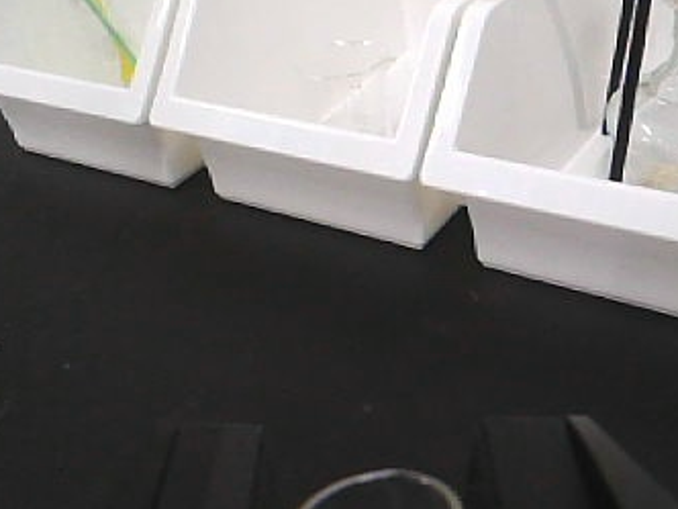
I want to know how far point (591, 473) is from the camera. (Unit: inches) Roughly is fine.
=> 4 inches
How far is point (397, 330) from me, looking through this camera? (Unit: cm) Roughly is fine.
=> 43 centimeters
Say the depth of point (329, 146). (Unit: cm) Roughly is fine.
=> 45 centimeters
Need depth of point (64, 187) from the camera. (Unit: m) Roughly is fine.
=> 0.58 meters
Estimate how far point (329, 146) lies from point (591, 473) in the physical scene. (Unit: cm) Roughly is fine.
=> 36 centimeters
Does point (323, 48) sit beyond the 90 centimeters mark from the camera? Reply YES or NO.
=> NO
